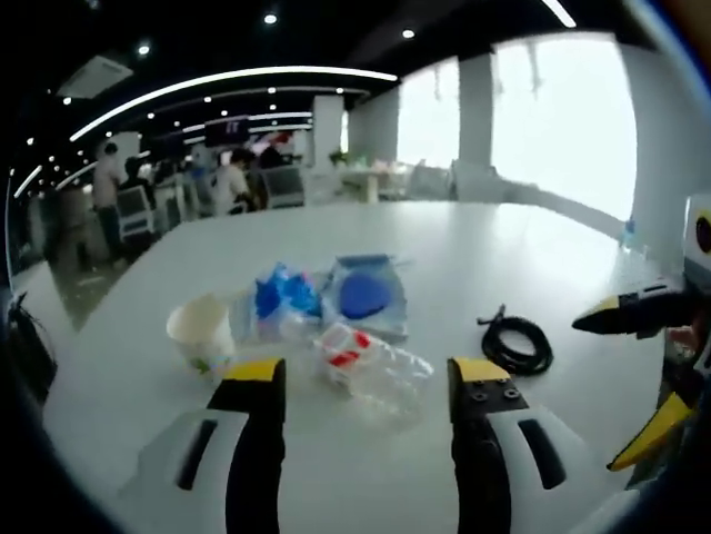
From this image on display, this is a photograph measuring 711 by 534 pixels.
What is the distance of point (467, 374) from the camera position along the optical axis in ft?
0.28

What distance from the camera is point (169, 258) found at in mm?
473

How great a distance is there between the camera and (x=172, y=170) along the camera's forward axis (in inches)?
86.76

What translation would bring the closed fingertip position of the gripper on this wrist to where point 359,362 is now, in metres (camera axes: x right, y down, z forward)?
(-0.003, 0.037, 0.065)

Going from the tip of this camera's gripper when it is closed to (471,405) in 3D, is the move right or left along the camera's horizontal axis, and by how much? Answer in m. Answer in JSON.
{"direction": "right", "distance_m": 0.039}

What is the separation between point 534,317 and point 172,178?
374.9 centimetres

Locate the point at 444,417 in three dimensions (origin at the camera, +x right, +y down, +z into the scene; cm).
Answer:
(7.6, 15.0, 17.9)

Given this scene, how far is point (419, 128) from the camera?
3.49 metres

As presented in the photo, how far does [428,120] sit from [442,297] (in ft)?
12.41

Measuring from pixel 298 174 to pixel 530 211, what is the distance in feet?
6.29

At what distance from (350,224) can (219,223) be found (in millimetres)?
508

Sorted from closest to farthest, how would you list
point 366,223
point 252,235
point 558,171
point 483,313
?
point 483,313 → point 252,235 → point 366,223 → point 558,171

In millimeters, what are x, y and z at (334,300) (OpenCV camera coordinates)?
(-46, 61, 350)

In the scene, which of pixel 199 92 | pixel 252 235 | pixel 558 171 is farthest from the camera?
pixel 199 92

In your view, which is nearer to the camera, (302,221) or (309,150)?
(302,221)

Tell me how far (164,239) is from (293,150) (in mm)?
5544

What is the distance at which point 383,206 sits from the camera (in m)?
1.00

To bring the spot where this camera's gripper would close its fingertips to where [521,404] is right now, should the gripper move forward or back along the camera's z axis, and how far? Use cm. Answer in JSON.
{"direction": "back", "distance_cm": 6.9}

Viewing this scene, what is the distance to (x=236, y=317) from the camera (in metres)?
0.30

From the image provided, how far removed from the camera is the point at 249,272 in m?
0.43

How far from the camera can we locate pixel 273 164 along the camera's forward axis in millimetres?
2105

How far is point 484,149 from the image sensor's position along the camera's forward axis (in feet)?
7.76

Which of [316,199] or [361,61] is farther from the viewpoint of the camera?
[361,61]

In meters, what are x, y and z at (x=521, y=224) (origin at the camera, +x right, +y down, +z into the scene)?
(0.710, -0.165, 0.896)

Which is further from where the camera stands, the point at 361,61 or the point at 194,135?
the point at 194,135

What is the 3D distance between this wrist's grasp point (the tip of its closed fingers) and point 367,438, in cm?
11.2

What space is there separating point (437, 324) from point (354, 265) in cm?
19.2
